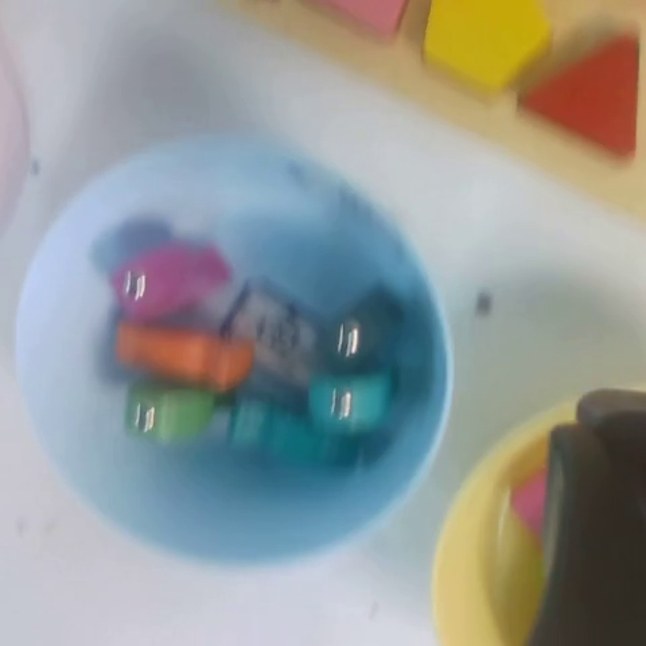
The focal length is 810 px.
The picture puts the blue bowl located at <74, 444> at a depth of 232 millimetres.
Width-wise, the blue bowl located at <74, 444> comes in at 114 millimetres.
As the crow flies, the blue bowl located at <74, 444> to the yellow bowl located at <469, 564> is 119 millimetres.
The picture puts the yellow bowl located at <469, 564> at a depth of 241 millimetres.
